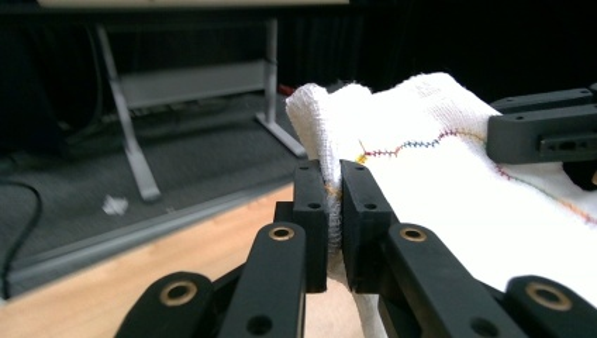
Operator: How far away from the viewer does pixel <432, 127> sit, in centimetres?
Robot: ~16.3 cm.
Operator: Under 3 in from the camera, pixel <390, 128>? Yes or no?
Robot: No.
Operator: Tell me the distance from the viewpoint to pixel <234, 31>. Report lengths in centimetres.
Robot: ~181.9 cm.
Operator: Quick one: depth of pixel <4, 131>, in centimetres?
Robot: ~121.2 cm.
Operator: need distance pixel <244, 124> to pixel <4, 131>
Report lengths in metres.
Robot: ~1.055 m.
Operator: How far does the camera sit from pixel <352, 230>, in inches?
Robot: ~3.1 in.
